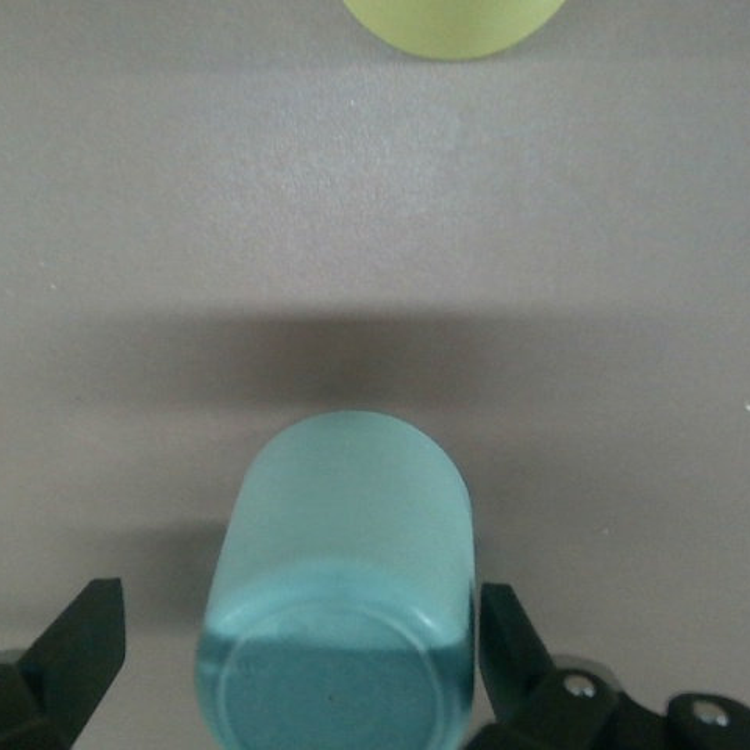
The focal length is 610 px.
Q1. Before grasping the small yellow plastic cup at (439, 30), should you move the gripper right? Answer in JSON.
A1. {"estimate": true}

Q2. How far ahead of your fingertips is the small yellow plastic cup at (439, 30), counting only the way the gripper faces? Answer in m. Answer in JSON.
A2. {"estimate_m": 0.008}

